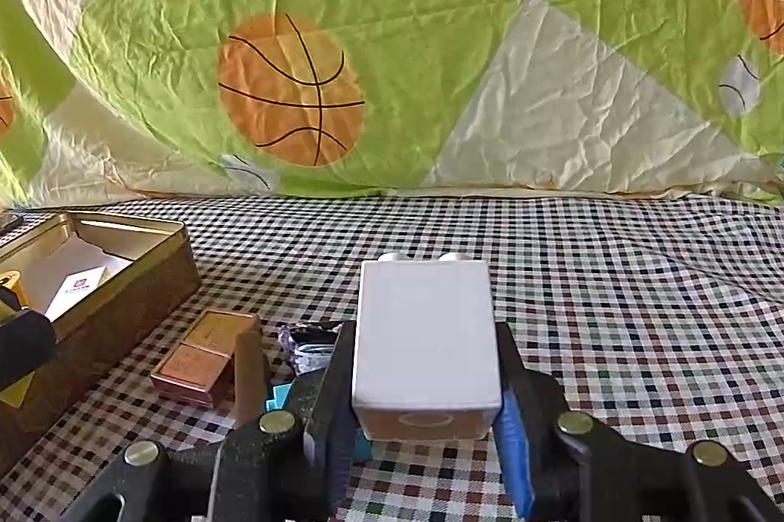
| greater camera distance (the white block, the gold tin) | the gold tin |
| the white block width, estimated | 31 mm |
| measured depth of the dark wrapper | 225 mm |
